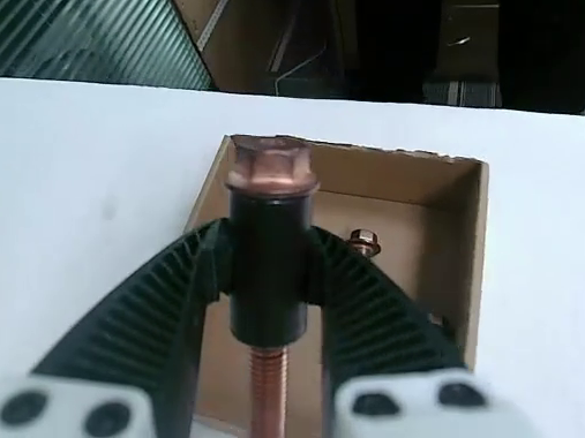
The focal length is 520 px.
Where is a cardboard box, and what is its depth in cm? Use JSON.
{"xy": [421, 201], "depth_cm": 32.0}
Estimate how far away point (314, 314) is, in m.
0.29
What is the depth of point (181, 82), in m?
1.19
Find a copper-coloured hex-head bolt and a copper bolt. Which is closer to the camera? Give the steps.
Copper-coloured hex-head bolt: pixel (362, 235), depth ≈ 30.0 cm
Copper bolt: pixel (268, 362), depth ≈ 13.7 cm
Compare the depths: 13.7 < 30.0
Closer: copper bolt
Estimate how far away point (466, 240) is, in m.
0.28
